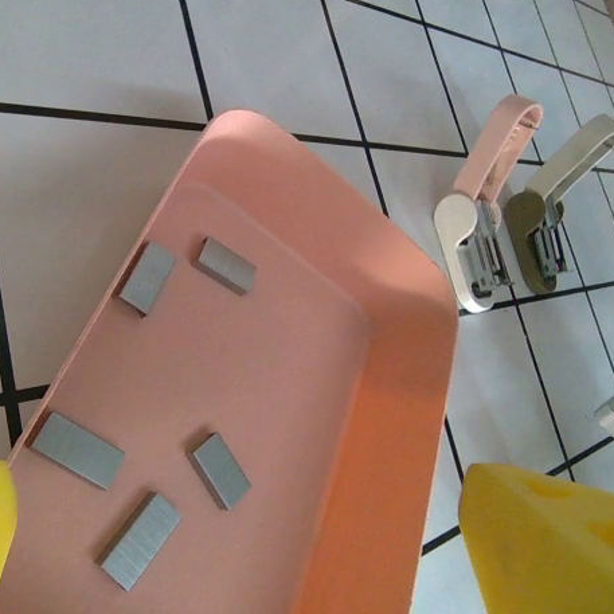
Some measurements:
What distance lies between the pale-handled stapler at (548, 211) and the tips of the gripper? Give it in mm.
~336 millimeters
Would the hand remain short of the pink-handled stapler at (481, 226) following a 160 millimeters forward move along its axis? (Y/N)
Y
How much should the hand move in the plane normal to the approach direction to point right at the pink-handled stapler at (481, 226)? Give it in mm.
137 millimeters to the right / 25 millimeters down
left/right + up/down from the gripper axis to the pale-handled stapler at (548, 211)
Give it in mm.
205 millimeters to the right / 32 millimeters down
